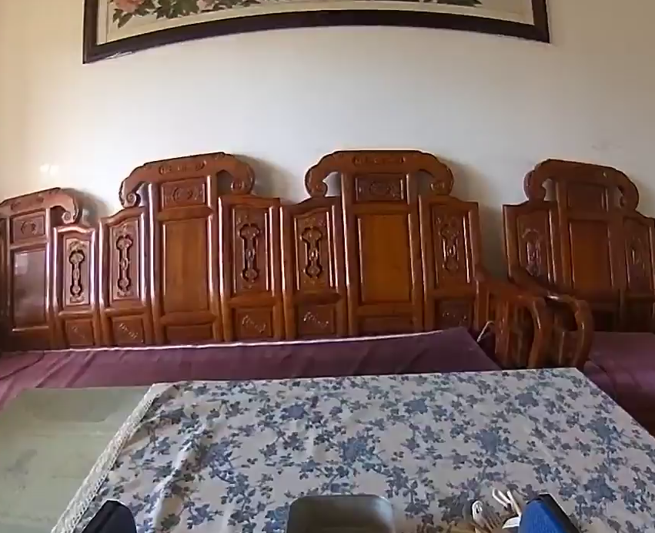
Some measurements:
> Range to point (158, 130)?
~1.70 metres
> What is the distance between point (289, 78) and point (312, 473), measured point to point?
~1.44 metres
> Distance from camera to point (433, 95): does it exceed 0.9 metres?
yes
